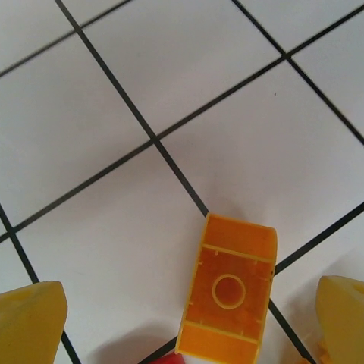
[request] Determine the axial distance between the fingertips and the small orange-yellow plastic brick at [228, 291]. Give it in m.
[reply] 0.020 meters more.
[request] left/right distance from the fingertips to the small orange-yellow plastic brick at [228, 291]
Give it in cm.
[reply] It comes to 1.6 centimeters right.
